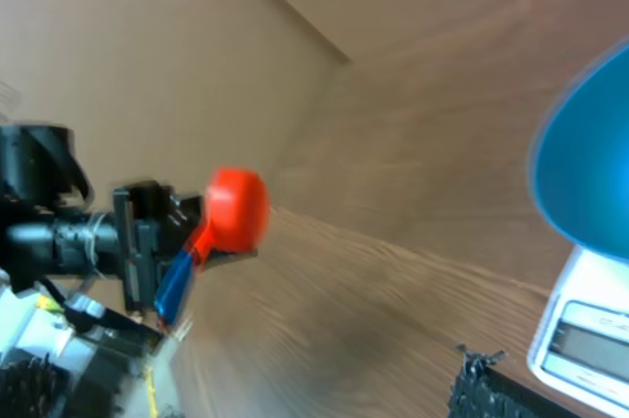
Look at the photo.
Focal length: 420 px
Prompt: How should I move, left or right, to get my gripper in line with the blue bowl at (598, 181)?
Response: right

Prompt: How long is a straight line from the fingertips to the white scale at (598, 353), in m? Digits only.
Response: 0.284

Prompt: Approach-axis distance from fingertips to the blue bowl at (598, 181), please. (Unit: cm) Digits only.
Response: 19.8

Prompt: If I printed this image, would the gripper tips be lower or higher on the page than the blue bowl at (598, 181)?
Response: lower

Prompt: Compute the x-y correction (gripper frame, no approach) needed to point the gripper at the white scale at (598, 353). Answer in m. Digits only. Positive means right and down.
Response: (0.221, 0.112)

